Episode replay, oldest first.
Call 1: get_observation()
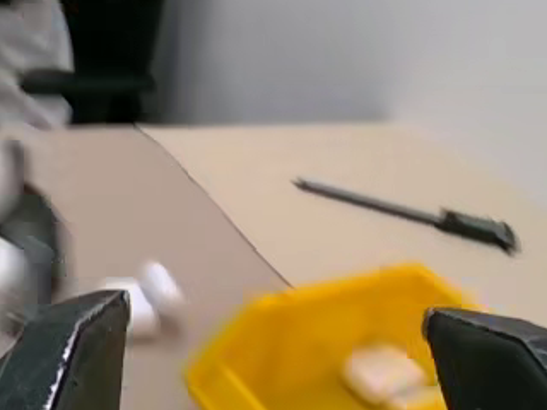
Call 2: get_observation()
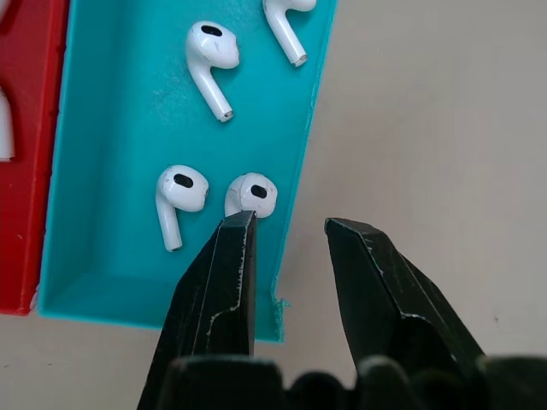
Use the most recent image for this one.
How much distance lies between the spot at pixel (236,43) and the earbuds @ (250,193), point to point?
The actual distance between the spot at pixel (236,43) and the earbuds @ (250,193) is close to 2.4 inches.

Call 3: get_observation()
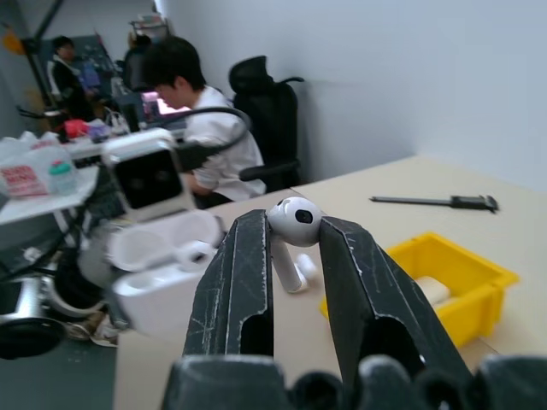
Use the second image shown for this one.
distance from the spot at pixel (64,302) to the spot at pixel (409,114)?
The distance separating the spot at pixel (64,302) and the spot at pixel (409,114) is roughly 6.3 inches.

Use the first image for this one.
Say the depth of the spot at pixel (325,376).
The camera sees the spot at pixel (325,376) at a depth of 16.1 inches.

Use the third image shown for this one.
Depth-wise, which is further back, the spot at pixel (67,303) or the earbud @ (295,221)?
Of the spot at pixel (67,303) and the earbud @ (295,221), the one sitting further away is the spot at pixel (67,303).

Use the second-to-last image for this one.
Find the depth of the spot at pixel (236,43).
The z-distance from the camera to the spot at pixel (236,43) is 5.3 inches.

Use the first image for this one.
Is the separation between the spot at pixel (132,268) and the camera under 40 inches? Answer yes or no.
Yes

